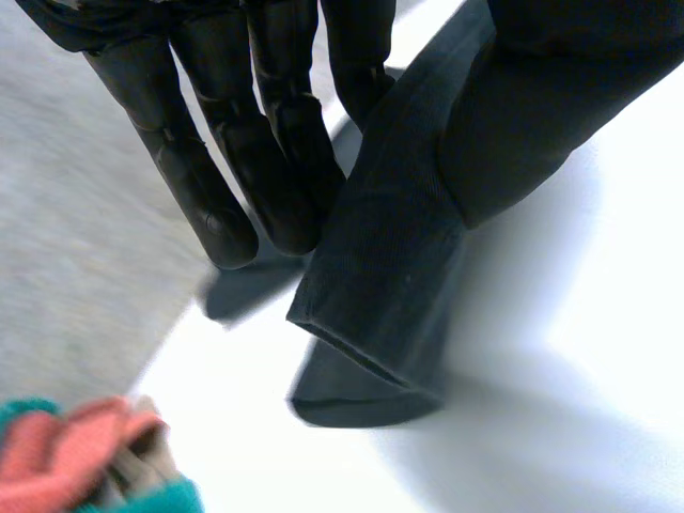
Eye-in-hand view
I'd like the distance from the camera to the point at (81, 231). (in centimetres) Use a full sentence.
From where the picture was taken, the point at (81, 231) is about 56.9 cm away.
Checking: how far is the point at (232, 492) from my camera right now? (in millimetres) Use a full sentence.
From the viewpoint of this photo, the point at (232, 492) is 304 mm away.
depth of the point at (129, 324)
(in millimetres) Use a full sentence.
The point at (129, 324) sits 597 mm from the camera.
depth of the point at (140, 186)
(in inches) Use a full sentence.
The point at (140, 186) sits 24.2 in from the camera.
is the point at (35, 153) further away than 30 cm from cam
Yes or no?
Yes.
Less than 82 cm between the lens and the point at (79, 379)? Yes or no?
Yes.
